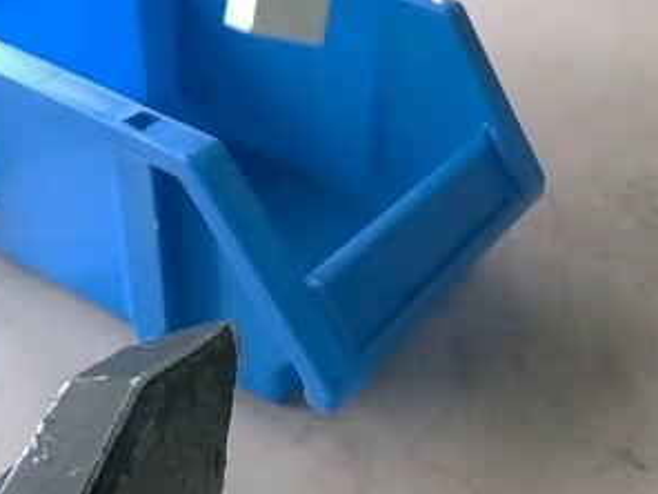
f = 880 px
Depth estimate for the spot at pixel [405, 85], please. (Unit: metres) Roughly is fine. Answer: 0.25
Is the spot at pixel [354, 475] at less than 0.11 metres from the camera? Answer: No
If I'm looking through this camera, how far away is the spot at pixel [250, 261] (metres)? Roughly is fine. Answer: 0.17
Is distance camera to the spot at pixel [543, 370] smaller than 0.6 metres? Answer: Yes
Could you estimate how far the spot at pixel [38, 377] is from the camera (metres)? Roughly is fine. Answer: 0.23
